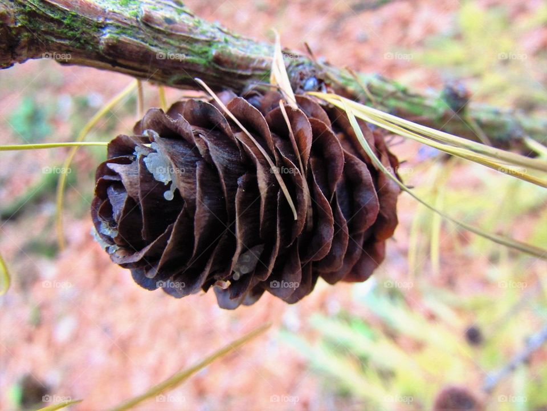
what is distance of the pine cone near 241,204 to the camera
4.3 centimeters
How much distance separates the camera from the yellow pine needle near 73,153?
5.8 centimeters
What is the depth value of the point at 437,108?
6.5 centimeters
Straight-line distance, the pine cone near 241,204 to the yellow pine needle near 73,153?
2.6 centimeters
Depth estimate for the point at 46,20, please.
4.4 centimeters
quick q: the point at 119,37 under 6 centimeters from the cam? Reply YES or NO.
YES
